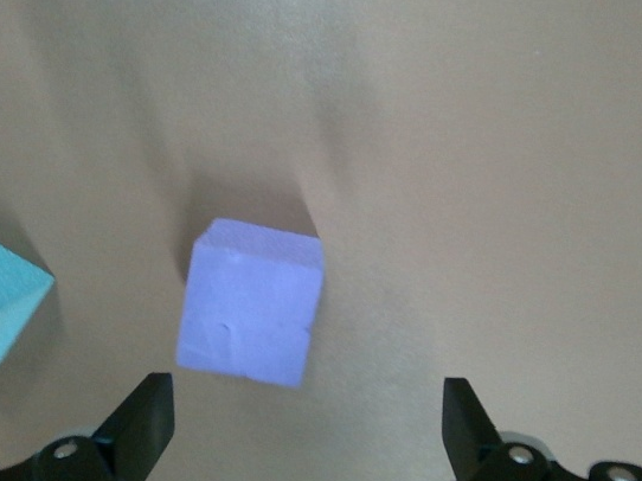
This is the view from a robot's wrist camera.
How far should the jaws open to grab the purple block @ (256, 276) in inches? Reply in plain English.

Something like 2.3in.

